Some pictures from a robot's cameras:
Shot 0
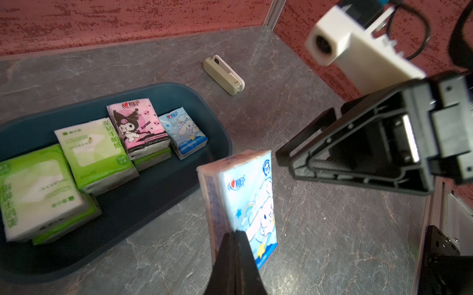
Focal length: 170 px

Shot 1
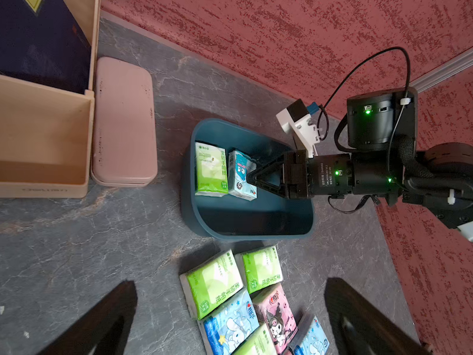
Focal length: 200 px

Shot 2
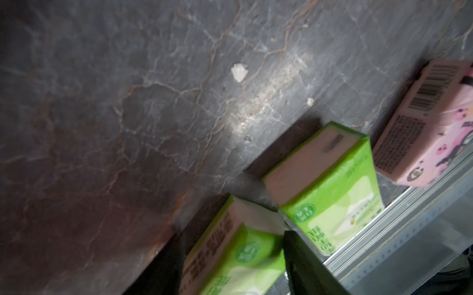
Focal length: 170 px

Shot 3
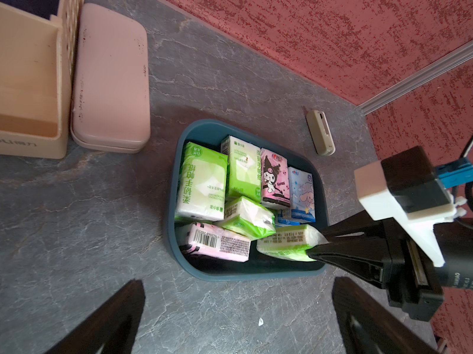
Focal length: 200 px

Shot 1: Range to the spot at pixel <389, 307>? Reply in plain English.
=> Looking through the camera, the spot at pixel <389, 307> is about 21.9 inches away.
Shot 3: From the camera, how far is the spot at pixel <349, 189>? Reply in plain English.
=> The spot at pixel <349, 189> lies at roughly 20.2 inches from the camera.
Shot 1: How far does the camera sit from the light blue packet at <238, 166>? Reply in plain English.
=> The estimated depth of the light blue packet at <238, 166> from the camera is 13.2 inches.
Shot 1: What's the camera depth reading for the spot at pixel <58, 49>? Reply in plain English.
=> The depth of the spot at pixel <58, 49> is 8.1 inches.
